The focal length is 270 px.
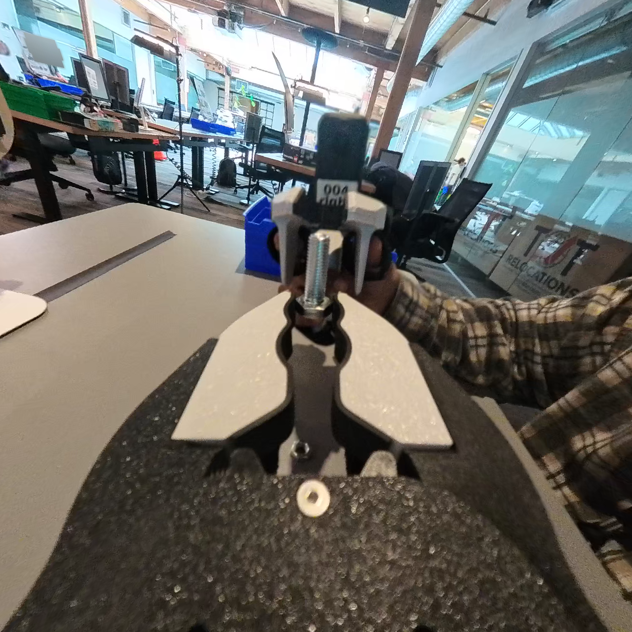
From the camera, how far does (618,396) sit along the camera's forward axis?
0.271m

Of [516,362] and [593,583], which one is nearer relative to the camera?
[593,583]

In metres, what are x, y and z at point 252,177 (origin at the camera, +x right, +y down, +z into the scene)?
(-0.963, -2.108, 4.028)

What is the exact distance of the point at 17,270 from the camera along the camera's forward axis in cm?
34.9

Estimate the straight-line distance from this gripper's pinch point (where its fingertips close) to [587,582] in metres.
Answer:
0.306

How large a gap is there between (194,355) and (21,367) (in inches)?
10.85

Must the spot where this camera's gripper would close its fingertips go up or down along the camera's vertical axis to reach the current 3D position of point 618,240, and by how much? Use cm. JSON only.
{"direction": "up", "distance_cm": 51.0}

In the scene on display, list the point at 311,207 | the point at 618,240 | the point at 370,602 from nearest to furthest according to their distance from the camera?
the point at 370,602
the point at 311,207
the point at 618,240

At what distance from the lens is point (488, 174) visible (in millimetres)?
3362

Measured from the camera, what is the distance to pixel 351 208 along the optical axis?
13.0cm

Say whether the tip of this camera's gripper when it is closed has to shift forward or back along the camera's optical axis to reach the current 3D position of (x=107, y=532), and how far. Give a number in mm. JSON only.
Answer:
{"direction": "back", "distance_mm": 96}

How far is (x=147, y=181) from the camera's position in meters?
2.854

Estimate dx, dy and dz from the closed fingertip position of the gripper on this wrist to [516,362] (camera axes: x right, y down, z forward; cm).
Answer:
(26.7, 7.1, 20.7)

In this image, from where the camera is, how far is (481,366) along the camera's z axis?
0.341 m

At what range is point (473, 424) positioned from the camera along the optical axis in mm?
68

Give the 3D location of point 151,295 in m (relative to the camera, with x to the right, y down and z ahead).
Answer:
(-0.231, -0.028, 0.372)

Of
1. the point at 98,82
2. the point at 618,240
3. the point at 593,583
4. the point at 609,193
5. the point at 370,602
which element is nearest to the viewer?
the point at 370,602

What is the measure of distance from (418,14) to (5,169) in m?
4.663

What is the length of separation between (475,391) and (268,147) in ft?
14.525

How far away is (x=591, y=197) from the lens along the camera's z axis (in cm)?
206.9

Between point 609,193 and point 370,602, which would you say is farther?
point 609,193

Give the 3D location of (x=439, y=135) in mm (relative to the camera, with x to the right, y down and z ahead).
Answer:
(2289, -3328, 4897)

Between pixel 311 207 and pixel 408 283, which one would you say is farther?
pixel 408 283

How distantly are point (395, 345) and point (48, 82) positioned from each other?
5.687 metres

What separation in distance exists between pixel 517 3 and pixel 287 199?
18.450ft

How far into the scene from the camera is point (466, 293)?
9.682 ft

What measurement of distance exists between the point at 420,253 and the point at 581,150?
5.478 ft
